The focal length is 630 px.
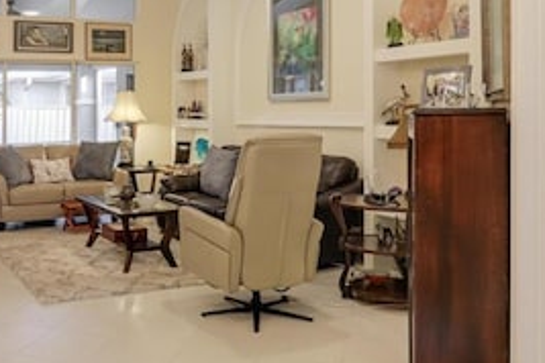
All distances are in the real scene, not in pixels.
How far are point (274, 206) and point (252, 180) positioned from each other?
0.23 meters

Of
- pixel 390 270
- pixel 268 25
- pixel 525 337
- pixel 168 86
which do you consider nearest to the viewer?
pixel 525 337

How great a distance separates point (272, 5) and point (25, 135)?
3.69 meters

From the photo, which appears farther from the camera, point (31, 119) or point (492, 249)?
point (31, 119)

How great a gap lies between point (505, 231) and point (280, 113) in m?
4.62

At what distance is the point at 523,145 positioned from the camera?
210 cm

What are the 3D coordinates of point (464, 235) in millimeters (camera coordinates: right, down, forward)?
(607, 164, 2324)

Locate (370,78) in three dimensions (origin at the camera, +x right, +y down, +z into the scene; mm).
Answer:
(775, -875, 5474)

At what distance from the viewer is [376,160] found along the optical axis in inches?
217

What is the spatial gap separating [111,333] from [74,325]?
28 centimetres

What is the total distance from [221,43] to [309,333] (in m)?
4.17

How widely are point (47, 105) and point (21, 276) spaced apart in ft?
12.1

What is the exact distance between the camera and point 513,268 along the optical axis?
7.27 ft

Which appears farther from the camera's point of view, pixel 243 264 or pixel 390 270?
pixel 390 270

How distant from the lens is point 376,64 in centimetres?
545

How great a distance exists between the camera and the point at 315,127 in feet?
20.9

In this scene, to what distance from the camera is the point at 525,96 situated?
205cm

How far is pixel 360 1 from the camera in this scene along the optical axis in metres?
5.84

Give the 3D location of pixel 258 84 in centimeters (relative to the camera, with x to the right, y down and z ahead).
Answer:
(-18, -110, 712)

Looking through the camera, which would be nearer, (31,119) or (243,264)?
(243,264)

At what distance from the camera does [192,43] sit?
8268 mm

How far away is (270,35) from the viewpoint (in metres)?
6.85

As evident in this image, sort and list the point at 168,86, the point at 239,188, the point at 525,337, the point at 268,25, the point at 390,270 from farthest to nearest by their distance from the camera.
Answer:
the point at 168,86, the point at 268,25, the point at 390,270, the point at 239,188, the point at 525,337
